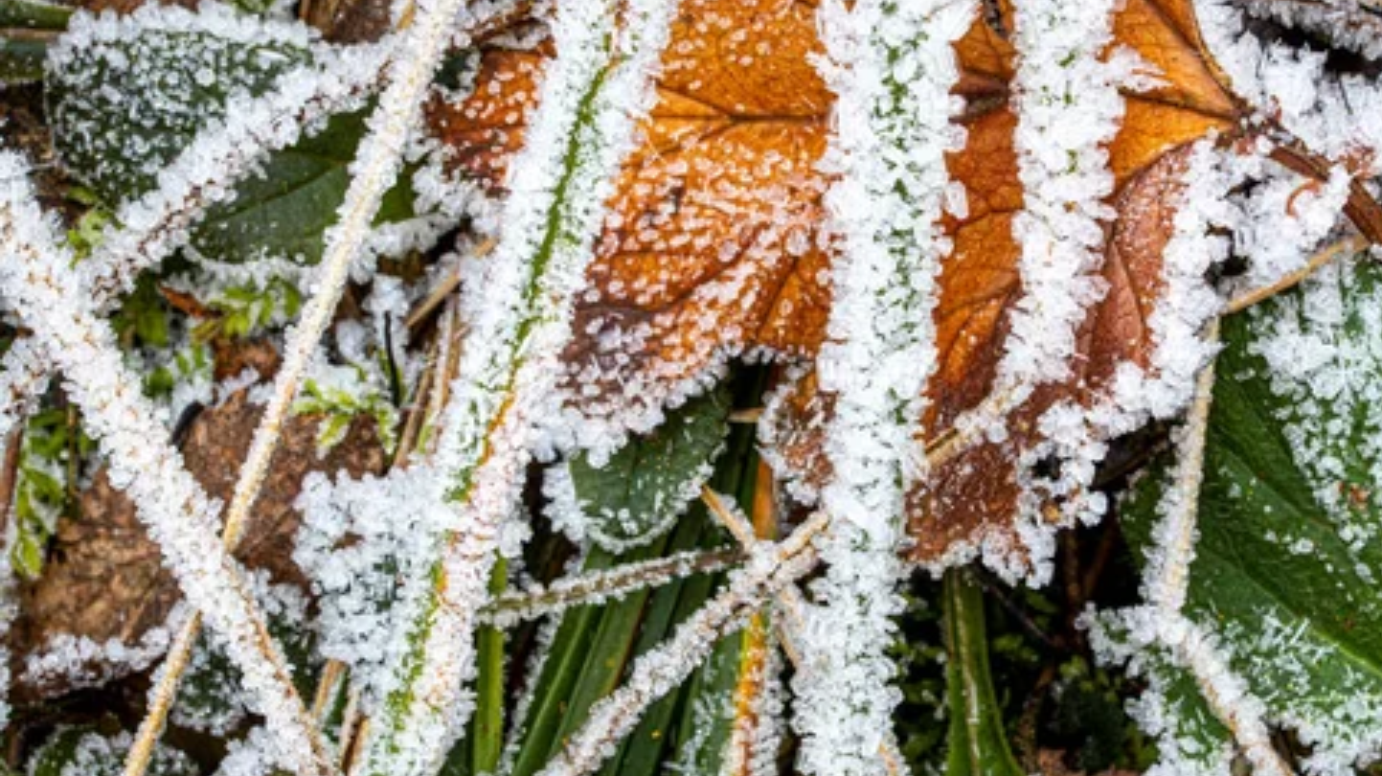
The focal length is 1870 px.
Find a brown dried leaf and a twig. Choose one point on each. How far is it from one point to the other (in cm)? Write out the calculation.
Brown dried leaf: at (130, 564), depth: about 11.7 cm
Twig: at (613, 722), depth: about 10.9 cm
Offset in the image plane: about 3.2 cm
Depth offset = 11.7 - 10.9 = 0.8 cm
Distance = sqrt(offset in the image plane^2 + depth offset^2) = sqrt(3.2^2 + 0.8^2) = 3.3 cm
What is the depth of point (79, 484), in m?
0.118
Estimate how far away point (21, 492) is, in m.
0.117
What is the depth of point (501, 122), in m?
0.110
